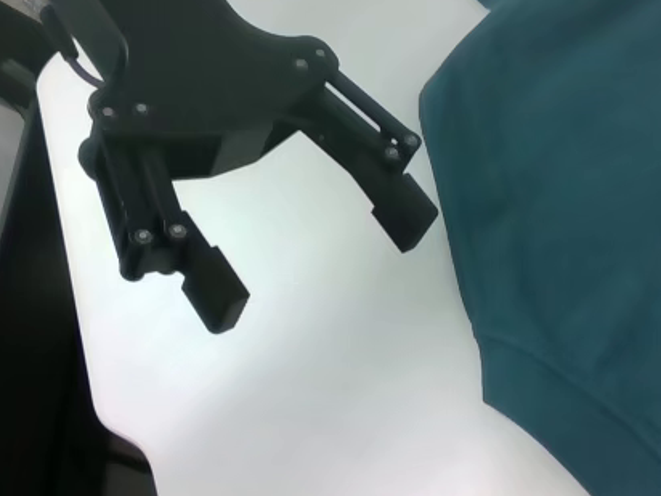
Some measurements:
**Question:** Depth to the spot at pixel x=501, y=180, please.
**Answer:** 15.9 inches

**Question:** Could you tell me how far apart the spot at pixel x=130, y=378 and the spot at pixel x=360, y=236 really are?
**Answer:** 5.1 inches

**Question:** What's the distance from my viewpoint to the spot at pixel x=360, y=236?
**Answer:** 17.2 inches

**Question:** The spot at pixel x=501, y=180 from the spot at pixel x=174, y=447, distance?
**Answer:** 7.1 inches

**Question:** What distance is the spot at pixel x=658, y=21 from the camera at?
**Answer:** 15.9 inches

